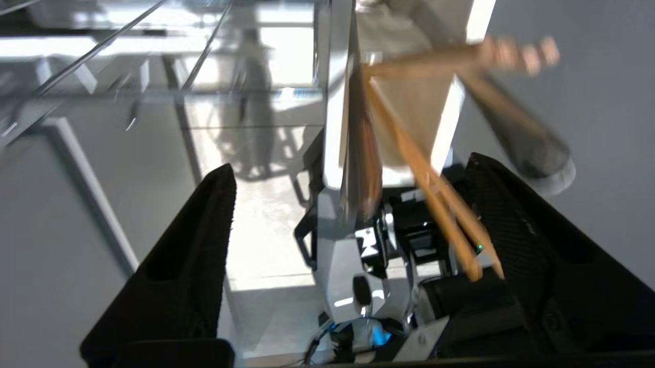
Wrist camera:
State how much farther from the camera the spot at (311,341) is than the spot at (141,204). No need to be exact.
about 108 cm
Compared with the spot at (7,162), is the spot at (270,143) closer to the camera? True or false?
false
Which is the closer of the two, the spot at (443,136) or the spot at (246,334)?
the spot at (443,136)
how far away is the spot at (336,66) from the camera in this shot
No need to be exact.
about 17 cm
